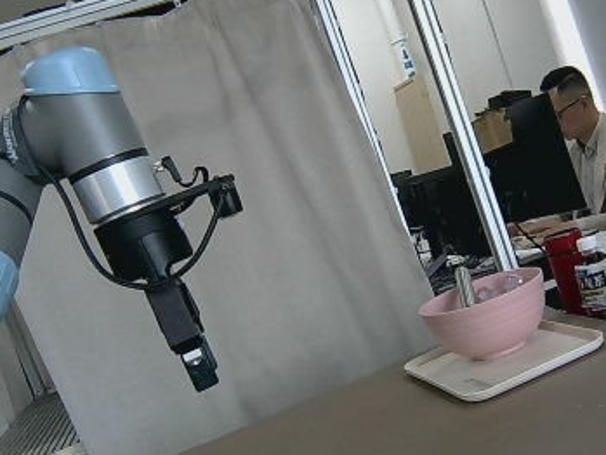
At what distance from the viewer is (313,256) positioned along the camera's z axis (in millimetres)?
1951

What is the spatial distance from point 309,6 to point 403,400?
1156mm

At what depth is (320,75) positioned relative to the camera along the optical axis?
1974 millimetres

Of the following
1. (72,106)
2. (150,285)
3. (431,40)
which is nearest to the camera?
(150,285)

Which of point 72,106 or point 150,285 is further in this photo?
point 72,106

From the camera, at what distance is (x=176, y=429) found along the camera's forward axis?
188.2cm

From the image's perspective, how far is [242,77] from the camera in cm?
196.0

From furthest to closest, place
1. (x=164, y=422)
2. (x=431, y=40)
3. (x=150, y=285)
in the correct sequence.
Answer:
(x=164, y=422) > (x=431, y=40) > (x=150, y=285)

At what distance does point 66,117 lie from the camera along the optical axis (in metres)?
0.736

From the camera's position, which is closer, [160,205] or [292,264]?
[160,205]

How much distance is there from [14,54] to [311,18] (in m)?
0.680

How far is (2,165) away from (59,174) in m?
0.047

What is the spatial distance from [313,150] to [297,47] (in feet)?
0.815

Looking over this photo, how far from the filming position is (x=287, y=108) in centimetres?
196.1

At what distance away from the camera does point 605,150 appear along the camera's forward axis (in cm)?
279.1

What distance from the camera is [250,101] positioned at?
195.9cm

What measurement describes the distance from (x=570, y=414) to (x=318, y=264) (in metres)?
1.134

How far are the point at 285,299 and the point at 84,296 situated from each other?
17.98 inches

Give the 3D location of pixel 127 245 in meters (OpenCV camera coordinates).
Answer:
(-0.147, 0.016, 0.699)

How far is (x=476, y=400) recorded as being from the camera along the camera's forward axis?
1.007 meters

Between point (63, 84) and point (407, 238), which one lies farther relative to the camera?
point (407, 238)

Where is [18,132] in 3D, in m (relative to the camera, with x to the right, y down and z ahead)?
(-0.250, -0.083, 0.748)

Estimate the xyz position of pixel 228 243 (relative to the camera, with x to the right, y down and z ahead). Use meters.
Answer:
(-0.175, 0.040, 1.934)
